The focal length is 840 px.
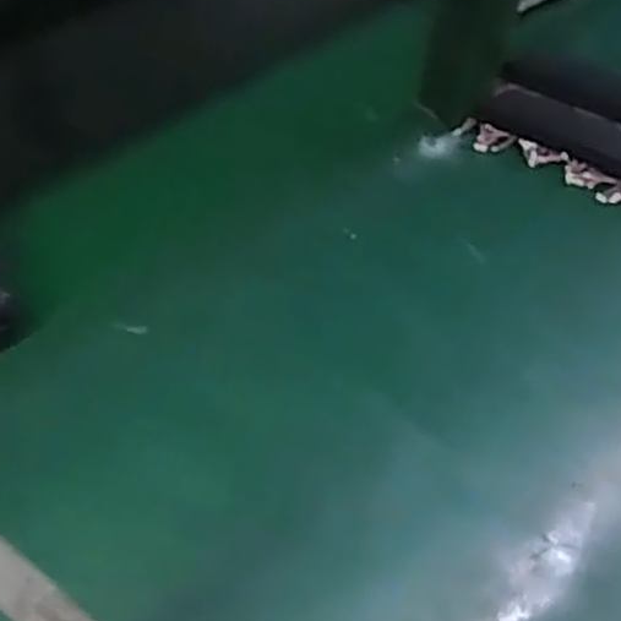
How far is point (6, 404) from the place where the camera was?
0.480 metres

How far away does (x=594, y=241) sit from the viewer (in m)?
0.597

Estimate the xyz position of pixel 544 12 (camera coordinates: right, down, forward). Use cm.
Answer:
(20.4, -26.0, 79.0)

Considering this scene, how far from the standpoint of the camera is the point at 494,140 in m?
0.656

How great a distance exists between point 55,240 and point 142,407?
136 mm

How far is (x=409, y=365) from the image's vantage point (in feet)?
1.729

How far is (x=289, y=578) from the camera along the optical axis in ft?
1.373

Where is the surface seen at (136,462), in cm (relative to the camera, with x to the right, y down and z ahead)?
(-9.8, 8.6, 45.9)

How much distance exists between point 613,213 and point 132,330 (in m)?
0.343

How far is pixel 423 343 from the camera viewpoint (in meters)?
0.540

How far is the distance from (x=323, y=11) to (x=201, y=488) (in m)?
0.646

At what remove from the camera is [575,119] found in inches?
26.41

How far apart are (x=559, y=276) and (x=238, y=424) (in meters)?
0.245

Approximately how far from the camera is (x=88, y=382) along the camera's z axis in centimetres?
49.1

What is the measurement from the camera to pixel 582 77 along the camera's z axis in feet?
2.337

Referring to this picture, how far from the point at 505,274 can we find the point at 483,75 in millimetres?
158

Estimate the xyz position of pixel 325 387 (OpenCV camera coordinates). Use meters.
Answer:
(0.008, 0.049, 0.513)
